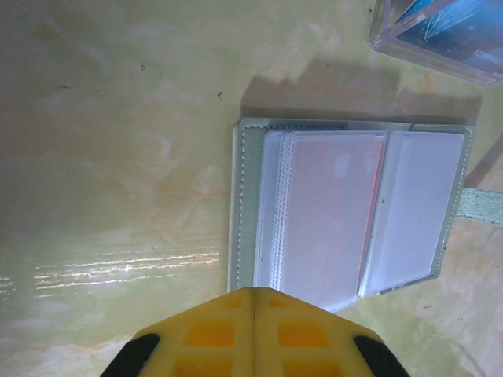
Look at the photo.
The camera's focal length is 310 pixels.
If this shot were displayed mirrored, like a selfie preview, is the strap near column 481, row 206 on the left or right of the red card near column 334, row 212?
a. left
b. right
a.
If you covered the left half of this photo with your hand, would most of the strap near column 481, row 206 still be visible?
a. yes
b. no
a.
